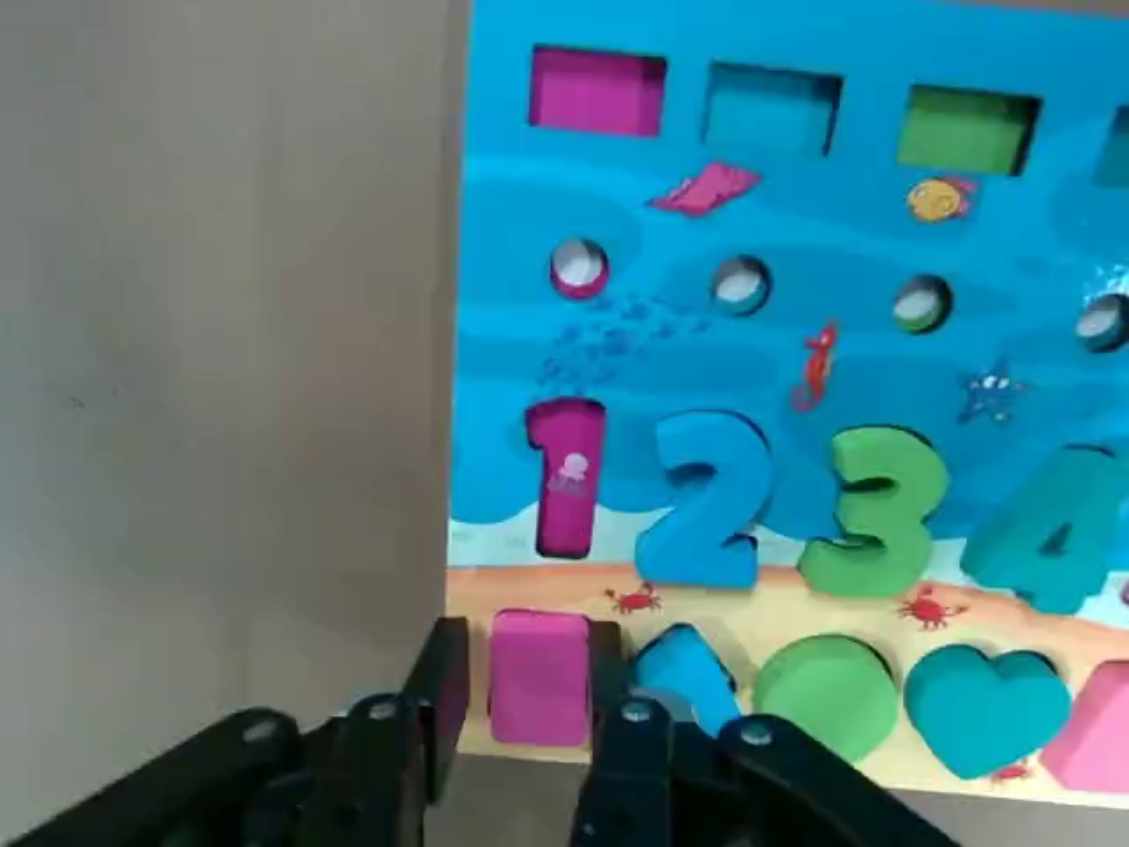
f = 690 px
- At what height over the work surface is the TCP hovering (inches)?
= 0.6
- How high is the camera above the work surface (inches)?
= 5.8
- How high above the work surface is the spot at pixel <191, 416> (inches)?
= 0.0
